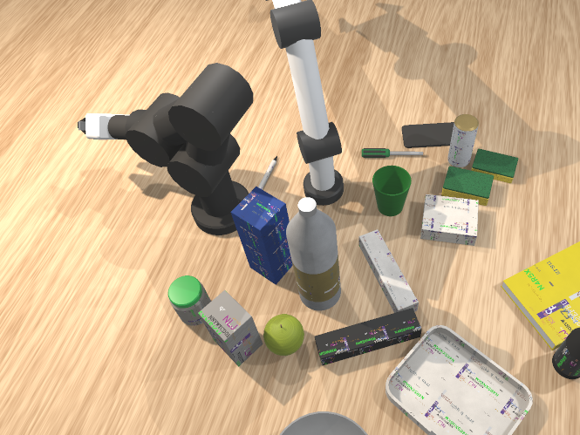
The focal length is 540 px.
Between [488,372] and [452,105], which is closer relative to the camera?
[488,372]

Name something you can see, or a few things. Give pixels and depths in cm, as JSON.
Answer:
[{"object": "jar", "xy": [188, 299], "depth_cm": 104.9}, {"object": "cup", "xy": [391, 185], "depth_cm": 122.2}, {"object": "bottle", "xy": [314, 255], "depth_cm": 92.8}, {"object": "box", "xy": [263, 234], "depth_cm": 99.8}]

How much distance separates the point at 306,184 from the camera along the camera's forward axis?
1256 mm

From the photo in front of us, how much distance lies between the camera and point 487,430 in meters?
0.940

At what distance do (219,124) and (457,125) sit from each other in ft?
1.843

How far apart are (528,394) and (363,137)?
70.9 centimetres

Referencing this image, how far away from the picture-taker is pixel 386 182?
3.987 feet

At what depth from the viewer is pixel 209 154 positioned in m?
1.036

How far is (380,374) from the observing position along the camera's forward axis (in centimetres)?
102.0

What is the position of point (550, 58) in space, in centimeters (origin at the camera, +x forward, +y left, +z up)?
(145.5, -72.4, 44.1)

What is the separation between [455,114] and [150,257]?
0.840 metres

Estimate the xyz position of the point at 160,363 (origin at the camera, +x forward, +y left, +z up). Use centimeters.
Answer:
(108.4, 25.7, -29.0)

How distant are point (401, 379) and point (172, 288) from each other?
472mm

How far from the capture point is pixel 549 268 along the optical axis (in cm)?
107.5

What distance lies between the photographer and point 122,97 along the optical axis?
156.0 cm

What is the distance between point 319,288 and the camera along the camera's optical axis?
103.0 cm
